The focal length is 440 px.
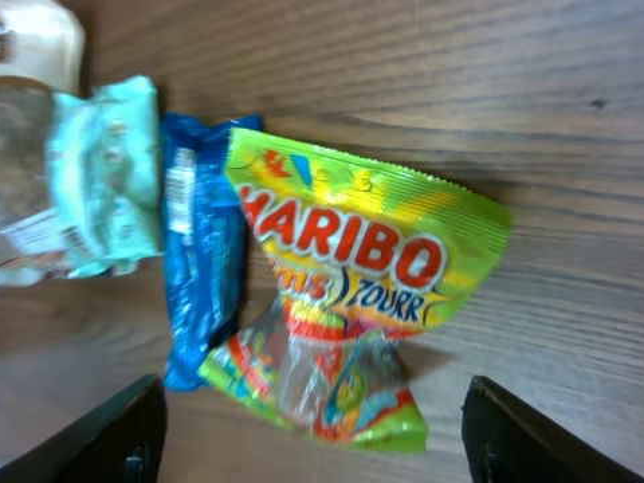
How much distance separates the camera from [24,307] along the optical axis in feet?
1.416

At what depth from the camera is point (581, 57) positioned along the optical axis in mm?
177

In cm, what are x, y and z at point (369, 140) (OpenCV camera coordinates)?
(2.5, -5.3, 22.6)

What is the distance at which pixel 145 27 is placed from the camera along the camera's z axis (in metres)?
0.270

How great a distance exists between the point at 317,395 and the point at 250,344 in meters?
0.053

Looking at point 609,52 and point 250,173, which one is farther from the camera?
point 250,173

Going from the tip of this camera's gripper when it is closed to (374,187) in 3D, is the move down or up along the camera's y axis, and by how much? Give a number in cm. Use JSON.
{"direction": "up", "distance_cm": 5.9}

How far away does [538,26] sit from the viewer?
7.12 inches

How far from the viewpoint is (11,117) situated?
0.274 m

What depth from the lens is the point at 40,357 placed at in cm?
44.3

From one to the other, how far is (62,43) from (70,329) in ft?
0.843

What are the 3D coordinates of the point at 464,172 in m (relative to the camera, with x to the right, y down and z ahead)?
(0.069, -0.033, 0.210)

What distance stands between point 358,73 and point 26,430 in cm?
56.4

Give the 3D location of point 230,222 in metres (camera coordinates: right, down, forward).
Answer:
(-0.053, -0.011, 0.251)

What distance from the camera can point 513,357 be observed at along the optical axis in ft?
0.736

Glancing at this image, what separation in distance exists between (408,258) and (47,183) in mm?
253

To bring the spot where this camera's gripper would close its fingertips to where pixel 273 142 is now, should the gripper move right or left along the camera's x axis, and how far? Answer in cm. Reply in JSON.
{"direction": "left", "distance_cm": 2.2}

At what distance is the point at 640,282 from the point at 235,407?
26.9 centimetres

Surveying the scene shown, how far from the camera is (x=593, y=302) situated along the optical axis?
0.658 ft

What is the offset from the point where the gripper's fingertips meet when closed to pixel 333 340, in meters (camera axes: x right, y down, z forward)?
(0.007, 0.010, 0.100)

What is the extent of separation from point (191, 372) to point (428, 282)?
0.171m

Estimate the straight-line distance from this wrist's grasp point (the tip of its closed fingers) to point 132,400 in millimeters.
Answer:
37

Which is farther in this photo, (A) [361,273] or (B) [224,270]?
(B) [224,270]

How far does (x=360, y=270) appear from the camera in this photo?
7.53 inches

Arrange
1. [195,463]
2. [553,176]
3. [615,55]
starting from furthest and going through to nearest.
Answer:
[195,463], [553,176], [615,55]

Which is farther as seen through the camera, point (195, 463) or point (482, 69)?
point (195, 463)

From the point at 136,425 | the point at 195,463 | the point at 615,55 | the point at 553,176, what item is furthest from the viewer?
the point at 195,463
